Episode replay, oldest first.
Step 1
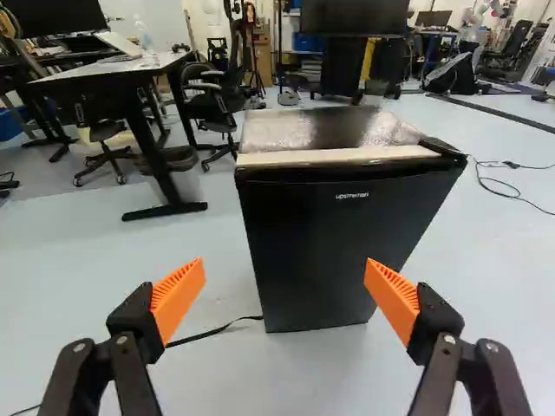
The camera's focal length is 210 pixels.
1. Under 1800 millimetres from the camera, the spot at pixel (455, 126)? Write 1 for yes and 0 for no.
0
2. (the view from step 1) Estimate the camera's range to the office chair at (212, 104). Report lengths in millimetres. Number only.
1547
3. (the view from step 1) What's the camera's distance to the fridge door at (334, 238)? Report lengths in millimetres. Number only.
516
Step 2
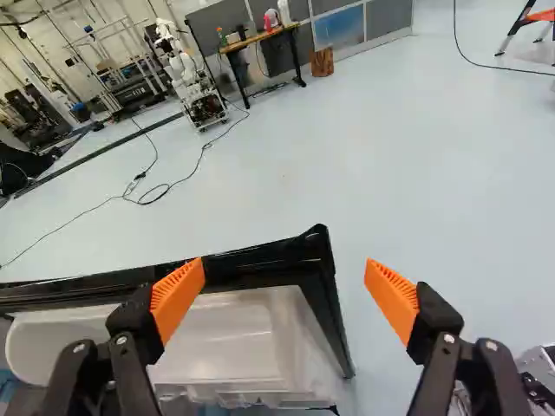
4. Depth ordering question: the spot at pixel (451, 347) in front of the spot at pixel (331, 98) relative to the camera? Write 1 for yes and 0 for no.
1
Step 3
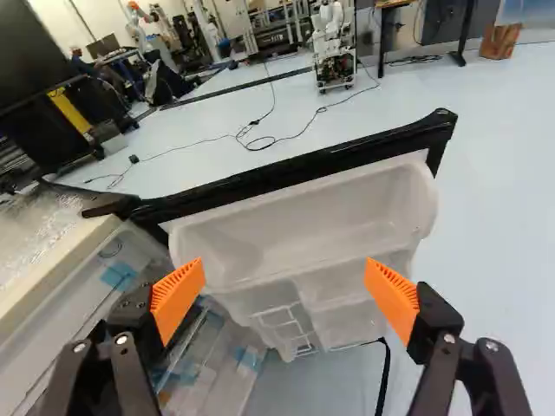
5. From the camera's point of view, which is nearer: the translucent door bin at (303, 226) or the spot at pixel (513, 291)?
translucent door bin at (303, 226)
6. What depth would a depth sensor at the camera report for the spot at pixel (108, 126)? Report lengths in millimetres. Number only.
2975
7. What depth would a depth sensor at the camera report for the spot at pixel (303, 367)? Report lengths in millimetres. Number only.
772
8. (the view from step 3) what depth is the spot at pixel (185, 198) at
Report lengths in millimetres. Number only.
289
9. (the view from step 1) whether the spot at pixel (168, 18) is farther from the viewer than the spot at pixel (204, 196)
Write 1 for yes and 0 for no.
1
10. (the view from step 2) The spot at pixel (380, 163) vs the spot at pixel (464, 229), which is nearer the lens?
spot at pixel (464, 229)
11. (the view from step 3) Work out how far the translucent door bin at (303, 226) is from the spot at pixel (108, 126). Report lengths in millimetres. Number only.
3927
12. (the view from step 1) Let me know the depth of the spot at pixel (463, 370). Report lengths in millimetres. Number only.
100
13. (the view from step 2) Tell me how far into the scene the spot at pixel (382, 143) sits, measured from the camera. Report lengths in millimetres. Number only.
1664
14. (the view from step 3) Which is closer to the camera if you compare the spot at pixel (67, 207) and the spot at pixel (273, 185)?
spot at pixel (273, 185)
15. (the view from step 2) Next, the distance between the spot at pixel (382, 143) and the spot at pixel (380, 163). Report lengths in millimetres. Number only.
274
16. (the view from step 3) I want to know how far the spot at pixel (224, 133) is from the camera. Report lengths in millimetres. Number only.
2656
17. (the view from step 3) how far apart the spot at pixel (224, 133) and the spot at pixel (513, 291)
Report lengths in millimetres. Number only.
2872
